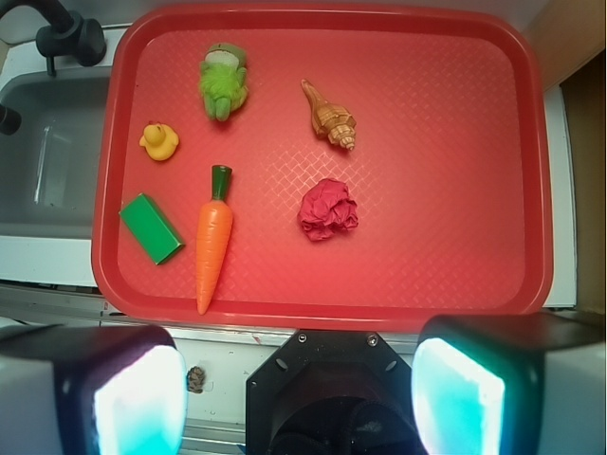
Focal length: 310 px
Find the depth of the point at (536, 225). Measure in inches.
Roughly 11in

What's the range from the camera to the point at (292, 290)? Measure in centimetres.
Roughly 28cm

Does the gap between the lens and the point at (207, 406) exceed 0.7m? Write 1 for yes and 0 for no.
0

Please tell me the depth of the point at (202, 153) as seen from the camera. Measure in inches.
Roughly 12in

